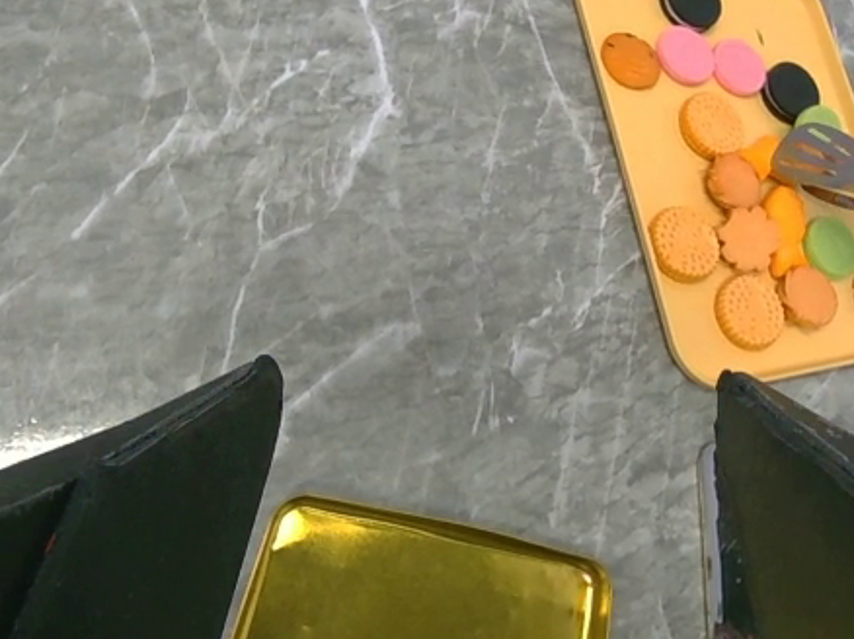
Q: Are both of these false from the camera's view: 'the orange cookie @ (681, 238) is right of the gripper' and 'the gripper is left of the orange cookie'?
A: no
Q: Suppose another picture is butted against this photo's right edge. Is the orange cookie nearer that shared border than the opposite edge?
A: yes
